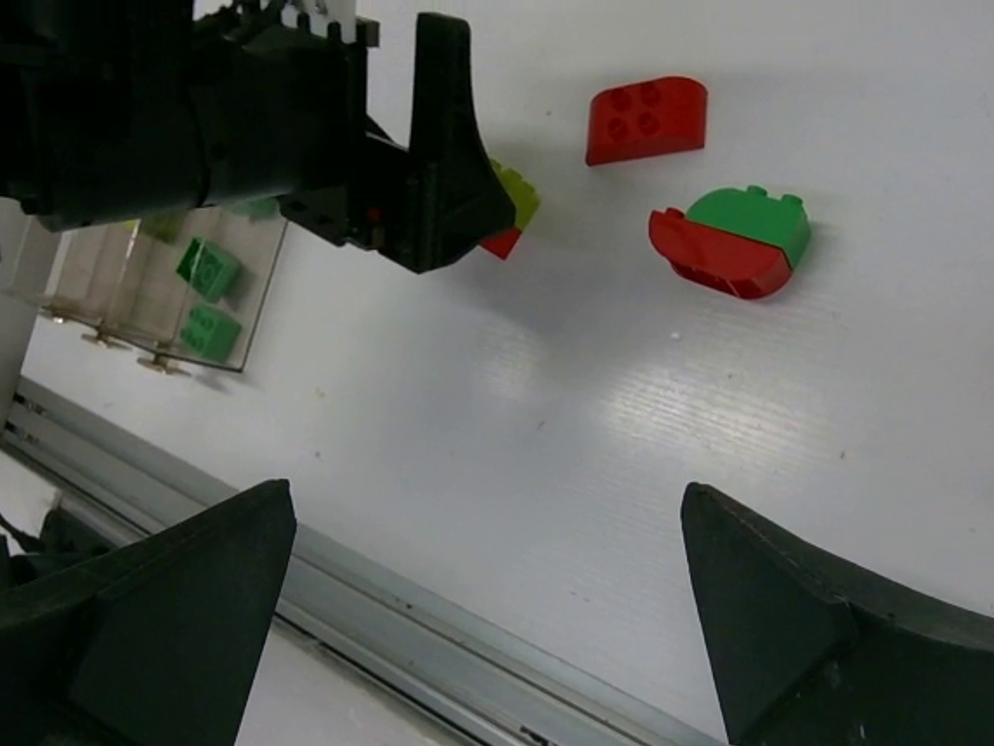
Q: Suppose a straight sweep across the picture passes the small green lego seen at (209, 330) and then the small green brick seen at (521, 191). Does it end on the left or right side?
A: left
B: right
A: B
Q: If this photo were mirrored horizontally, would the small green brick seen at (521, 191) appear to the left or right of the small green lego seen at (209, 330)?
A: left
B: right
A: A
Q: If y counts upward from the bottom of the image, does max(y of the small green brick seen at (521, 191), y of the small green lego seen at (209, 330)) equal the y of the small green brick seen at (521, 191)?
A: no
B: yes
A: B
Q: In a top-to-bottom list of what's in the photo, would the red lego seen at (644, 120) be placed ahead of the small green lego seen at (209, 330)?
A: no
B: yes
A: B
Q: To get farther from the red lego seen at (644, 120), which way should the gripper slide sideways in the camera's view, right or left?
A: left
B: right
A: A
